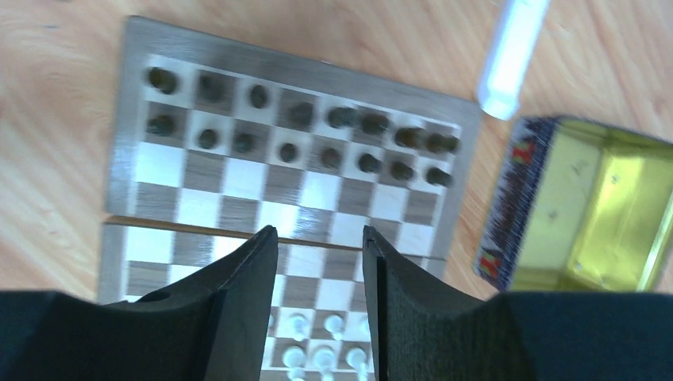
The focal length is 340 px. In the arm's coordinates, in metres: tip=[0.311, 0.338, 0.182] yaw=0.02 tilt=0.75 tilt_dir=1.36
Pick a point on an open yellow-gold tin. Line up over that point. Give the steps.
Open yellow-gold tin: pixel (508, 206)
Going straight down, the gripper lands at: (291, 189)
Error right in the picture ≈ 0.199 m
Error up in the picture ≈ -0.020 m
Picture right, in the arm's axes = (cos(yaw), sin(yaw)) = (cos(0.02), sin(0.02)) = (1.000, 0.020)
Picture up, in the arm's axes = (-sin(yaw), cos(yaw)) = (-0.020, 1.000)
Move = error right × picture right + error up × picture up = 0.199 × (1.000, 0.020) + (-0.020) × (-0.020, 1.000) = (0.199, -0.016) m
Goal = tip + move = (0.311, 0.338) + (0.199, -0.016) = (0.510, 0.322) m
Distance to move = √(0.199² + (-0.016)²) = 0.200 m
Already lined up (within 0.02 m)? 0.200 ≥ 0.02, so no
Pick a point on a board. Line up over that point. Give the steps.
Board: pixel (123, 151)
Going straight down, the gripper lands at: (291, 189)
Error right in the picture ≈ -0.122 m
Error up in the picture ≈ 0.032 m
Picture right, in the arm's axes = (cos(yaw), sin(yaw)) = (cos(0.02), sin(0.02)) = (1.000, 0.020)
Picture up, in the arm's axes = (-sin(yaw), cos(yaw)) = (-0.020, 1.000)
Move = error right × picture right + error up × picture up = -0.122 × (1.000, 0.020) + 0.032 × (-0.020, 1.000) = (-0.123, 0.030) m
Goal = tip + move = (0.311, 0.338) + (-0.123, 0.030) = (0.188, 0.368) m
Distance to move = √((-0.123)² + 0.030²) = 0.127 m
Already lined up (within 0.02 m)? 0.127 ≥ 0.02, so no
